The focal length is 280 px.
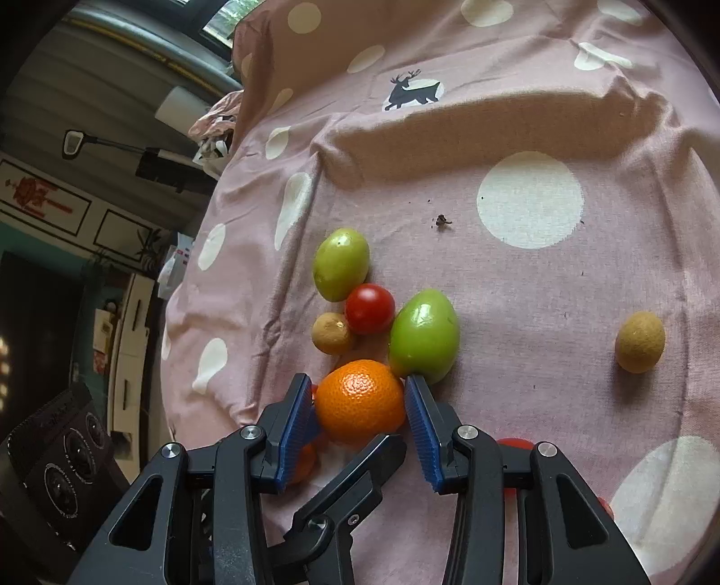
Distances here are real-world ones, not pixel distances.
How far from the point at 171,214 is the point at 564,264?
236.0 centimetres

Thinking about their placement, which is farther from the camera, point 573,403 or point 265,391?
point 265,391

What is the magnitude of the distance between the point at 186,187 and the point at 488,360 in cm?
142.4

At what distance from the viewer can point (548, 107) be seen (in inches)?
4.20

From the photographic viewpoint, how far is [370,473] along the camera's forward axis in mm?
89

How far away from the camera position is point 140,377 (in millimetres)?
1511

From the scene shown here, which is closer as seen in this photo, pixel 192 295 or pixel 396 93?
pixel 396 93

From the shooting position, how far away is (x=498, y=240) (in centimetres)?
13.8

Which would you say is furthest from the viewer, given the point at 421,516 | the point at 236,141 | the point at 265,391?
the point at 236,141

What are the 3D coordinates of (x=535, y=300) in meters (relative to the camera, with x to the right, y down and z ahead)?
(0.088, -0.004, 0.119)

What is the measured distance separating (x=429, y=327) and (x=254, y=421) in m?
0.13

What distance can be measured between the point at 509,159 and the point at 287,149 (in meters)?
0.27

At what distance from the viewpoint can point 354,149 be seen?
7.65 inches

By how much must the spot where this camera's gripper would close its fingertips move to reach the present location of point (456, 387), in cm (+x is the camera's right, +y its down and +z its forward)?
(4.8, 0.3, 0.2)

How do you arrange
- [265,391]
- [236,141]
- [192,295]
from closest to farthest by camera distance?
[265,391]
[192,295]
[236,141]

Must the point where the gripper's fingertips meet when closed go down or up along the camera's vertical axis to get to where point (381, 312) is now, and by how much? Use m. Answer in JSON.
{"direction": "up", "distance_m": 0.035}

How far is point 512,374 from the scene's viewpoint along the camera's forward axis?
11.6cm

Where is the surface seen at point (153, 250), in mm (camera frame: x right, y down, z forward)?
(-1642, -465, 1735)

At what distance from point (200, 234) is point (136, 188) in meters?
1.77

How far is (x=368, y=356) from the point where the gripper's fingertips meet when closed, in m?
0.04

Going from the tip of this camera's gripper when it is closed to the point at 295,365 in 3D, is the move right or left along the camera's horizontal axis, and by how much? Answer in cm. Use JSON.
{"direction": "left", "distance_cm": 4.5}

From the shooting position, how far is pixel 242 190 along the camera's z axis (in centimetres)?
33.3

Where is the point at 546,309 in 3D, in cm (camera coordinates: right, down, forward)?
(9.2, 0.0, 11.4)

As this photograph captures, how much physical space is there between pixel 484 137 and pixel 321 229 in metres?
0.14

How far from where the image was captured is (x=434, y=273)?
6.18 inches

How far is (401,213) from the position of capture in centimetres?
18.2

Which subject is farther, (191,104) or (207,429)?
(191,104)
